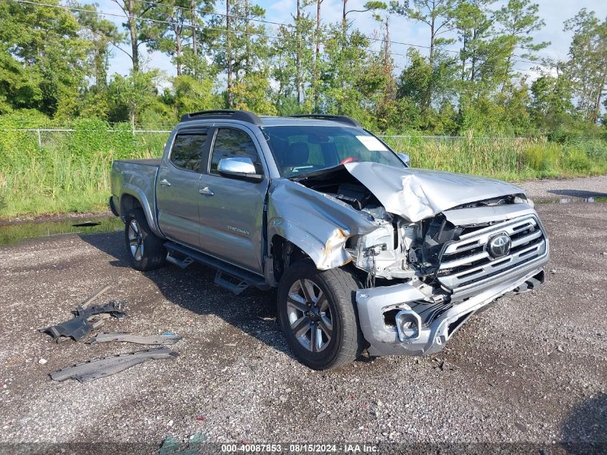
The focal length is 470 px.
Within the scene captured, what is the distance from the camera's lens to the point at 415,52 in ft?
114

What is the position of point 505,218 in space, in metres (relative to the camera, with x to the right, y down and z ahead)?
(1.58, -0.07, 3.66)

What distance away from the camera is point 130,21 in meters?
36.0

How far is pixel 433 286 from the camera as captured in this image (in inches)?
133

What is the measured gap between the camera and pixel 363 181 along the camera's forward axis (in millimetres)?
3465

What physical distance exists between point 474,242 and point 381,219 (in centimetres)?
71

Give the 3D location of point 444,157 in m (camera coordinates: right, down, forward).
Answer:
(5.16, -2.55, 17.14)

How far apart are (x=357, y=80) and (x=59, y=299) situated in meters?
26.2

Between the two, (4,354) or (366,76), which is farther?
(366,76)

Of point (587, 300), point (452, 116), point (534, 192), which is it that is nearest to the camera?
point (587, 300)

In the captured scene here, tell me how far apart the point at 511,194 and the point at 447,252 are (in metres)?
1.08

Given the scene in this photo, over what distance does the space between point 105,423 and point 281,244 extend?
6.07 ft

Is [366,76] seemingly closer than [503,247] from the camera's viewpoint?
No

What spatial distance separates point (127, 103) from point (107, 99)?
2134mm

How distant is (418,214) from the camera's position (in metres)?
3.31

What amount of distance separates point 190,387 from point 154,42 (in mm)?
40580

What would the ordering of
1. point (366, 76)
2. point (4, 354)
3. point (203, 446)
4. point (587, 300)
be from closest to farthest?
point (203, 446) < point (4, 354) < point (587, 300) < point (366, 76)

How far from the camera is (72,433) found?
292 centimetres

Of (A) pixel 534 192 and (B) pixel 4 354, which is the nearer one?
(B) pixel 4 354

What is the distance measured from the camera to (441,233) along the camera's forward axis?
11.4 feet

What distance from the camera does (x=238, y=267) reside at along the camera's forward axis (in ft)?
15.1

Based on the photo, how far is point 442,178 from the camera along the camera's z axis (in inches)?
149

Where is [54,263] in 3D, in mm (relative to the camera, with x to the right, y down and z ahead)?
(-3598, 519, 6750)
